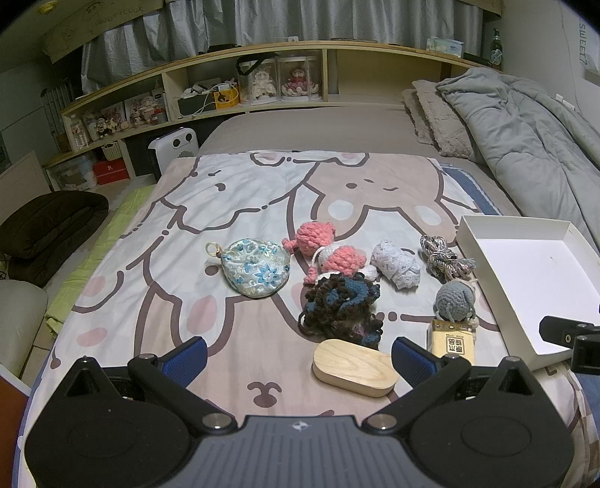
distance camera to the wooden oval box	0.265 m
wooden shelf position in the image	(269, 106)
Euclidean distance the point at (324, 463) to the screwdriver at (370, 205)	Not in the image
